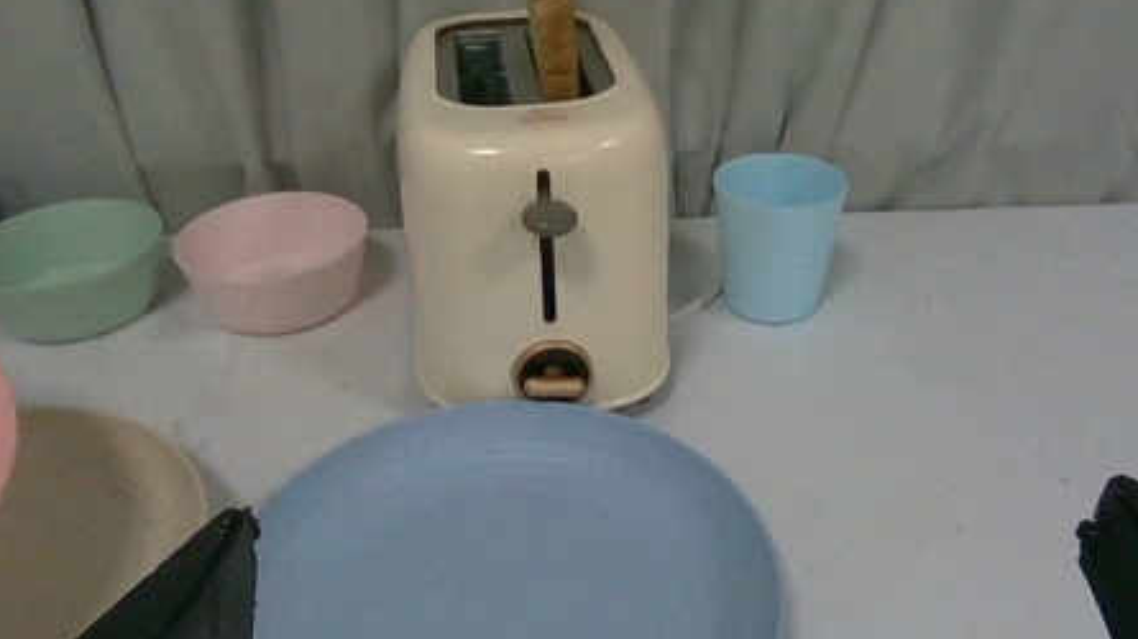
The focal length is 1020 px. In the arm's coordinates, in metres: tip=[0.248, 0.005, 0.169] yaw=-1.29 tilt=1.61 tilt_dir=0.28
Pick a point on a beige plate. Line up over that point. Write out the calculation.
Beige plate: pixel (65, 543)
Where the gripper would land: below the picture
Error right in the picture ≈ -0.237 m
Error up in the picture ≈ 0.278 m
Picture right, in the arm's axes = (cos(yaw), sin(yaw)) = (cos(-1.29), sin(-1.29)) = (0.277, -0.961)
Picture up, in the arm's axes = (-sin(yaw), cos(yaw)) = (0.961, 0.277)
Move = error right * picture right + error up * picture up = -0.237 * (0.277, -0.961) + 0.278 * (0.961, 0.277) = (0.202, 0.305) m
New position = tip + move = (0.248, 0.005) + (0.202, 0.305) = (0.450, 0.310) m
Distance to move = sqrt(0.202^2 + 0.305^2) = 0.366 m
Lined up before moving (within 0.02 m)? 0.366 >= 0.02, so no
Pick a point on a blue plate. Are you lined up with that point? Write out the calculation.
Blue plate: pixel (510, 609)
Where the gripper would land: below the picture
Error right in the picture ≈ -0.032 m
Error up in the picture ≈ 0.235 m
Picture right, in the arm's axes = (cos(yaw), sin(yaw)) = (cos(-1.29), sin(-1.29)) = (0.277, -0.961)
Picture up, in the arm's axes = (-sin(yaw), cos(yaw)) = (0.961, 0.277)
Move = error right * picture right + error up * picture up = -0.032 * (0.277, -0.961) + 0.235 * (0.961, 0.277) = (0.217, 0.096) m
New position = tip + move = (0.248, 0.005) + (0.217, 0.096) = (0.465, 0.101) m
Distance to move = sqrt(0.217^2 + 0.096^2) = 0.237 m
Lined up (within 0.02 m)? 0.237 >= 0.02, so no
